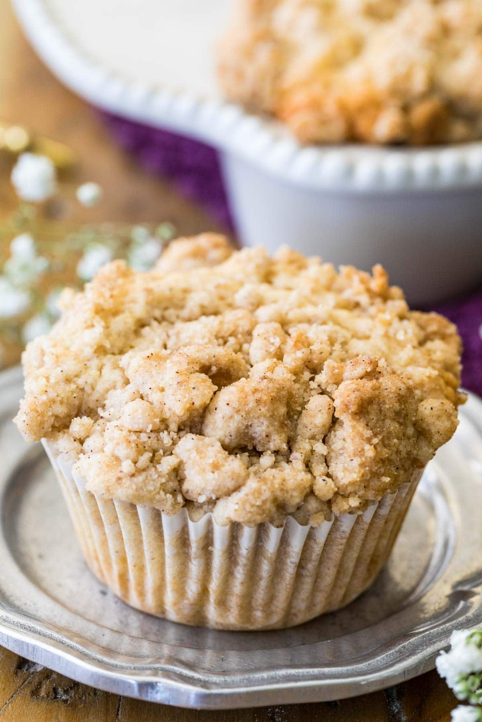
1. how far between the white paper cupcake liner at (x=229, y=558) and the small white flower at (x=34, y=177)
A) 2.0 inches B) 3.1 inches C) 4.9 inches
C
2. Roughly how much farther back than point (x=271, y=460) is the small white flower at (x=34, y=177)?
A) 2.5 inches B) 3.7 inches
B
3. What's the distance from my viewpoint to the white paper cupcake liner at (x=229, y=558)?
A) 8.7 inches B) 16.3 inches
A
